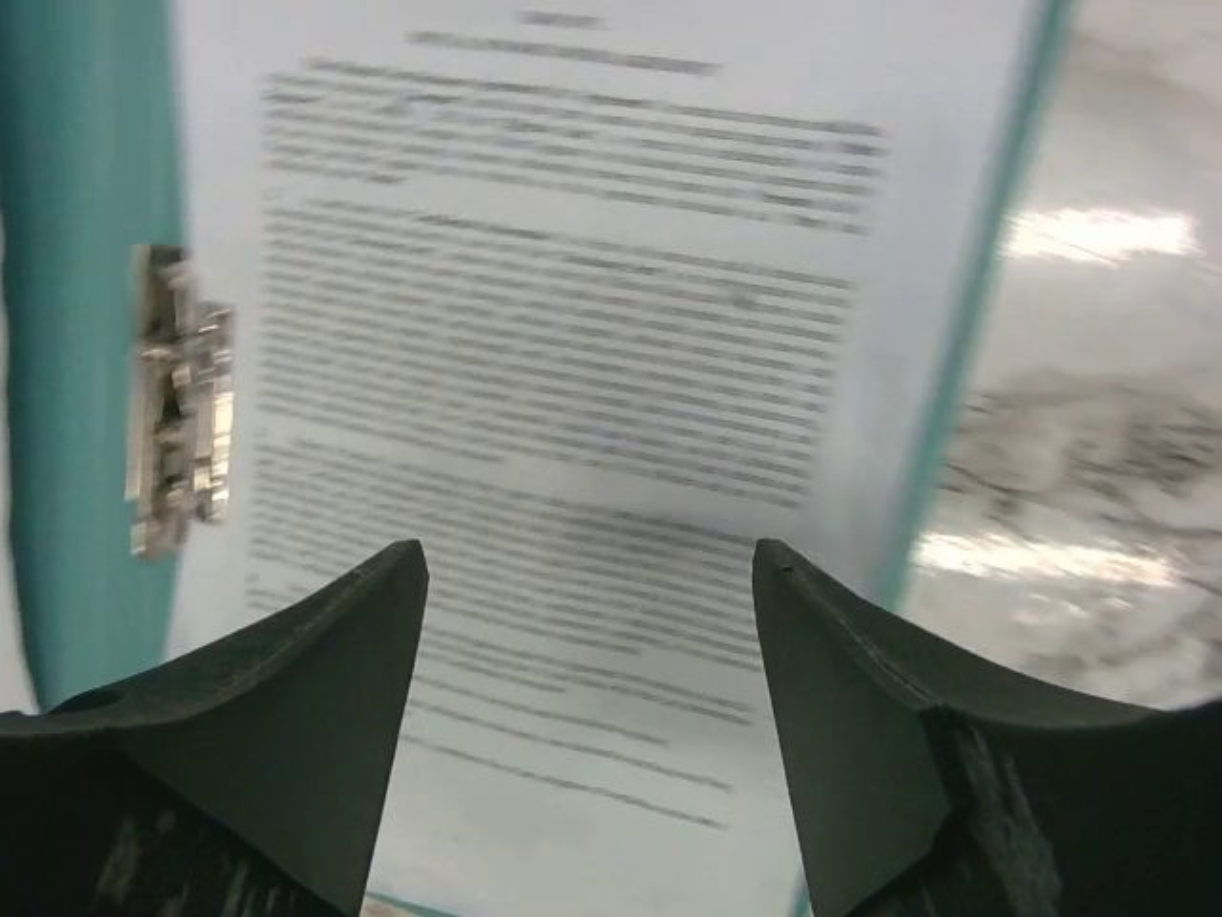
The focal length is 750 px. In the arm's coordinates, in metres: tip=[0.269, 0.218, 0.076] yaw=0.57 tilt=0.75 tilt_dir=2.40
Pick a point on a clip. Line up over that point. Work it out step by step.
Clip: pixel (182, 402)
Where the gripper would land: (644, 499)
Error right in the image ≈ -0.148 m
Error up in the image ≈ 0.027 m
Image right, in the arm's axes = (cos(yaw), sin(yaw)) = (cos(0.57), sin(0.57)) = (0.842, 0.540)
Image up, in the arm's axes = (-sin(yaw), cos(yaw)) = (-0.540, 0.842)
Move = error right · image right + error up · image up = -0.148 · (0.842, 0.540) + 0.027 · (-0.540, 0.842) = (-0.139, -0.057) m
New position = tip + move = (0.269, 0.218) + (-0.139, -0.057) = (0.130, 0.161) m
Length of the move = √((-0.139)² + (-0.057)²) = 0.150 m
Already lined up (within 0.02 m)? 0.150 ≥ 0.02, so no
